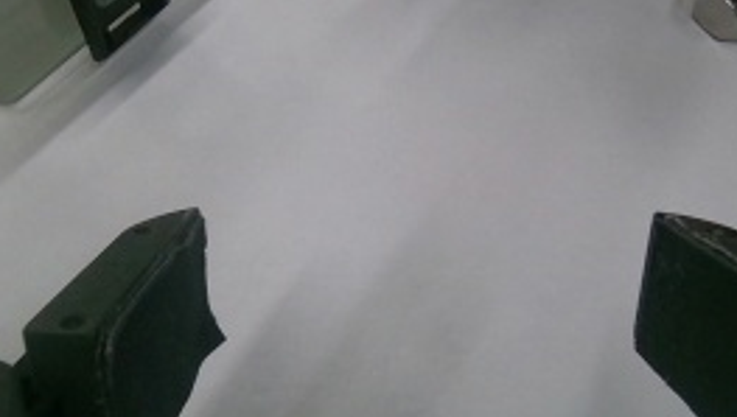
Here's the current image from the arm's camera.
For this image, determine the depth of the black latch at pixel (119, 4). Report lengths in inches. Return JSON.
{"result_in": 6.0}
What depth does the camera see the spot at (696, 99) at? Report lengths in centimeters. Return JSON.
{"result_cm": 19.3}
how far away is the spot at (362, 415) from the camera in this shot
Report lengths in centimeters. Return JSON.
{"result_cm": 12.8}
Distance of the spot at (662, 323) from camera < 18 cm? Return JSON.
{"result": true}
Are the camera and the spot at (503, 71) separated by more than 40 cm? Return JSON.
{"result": false}
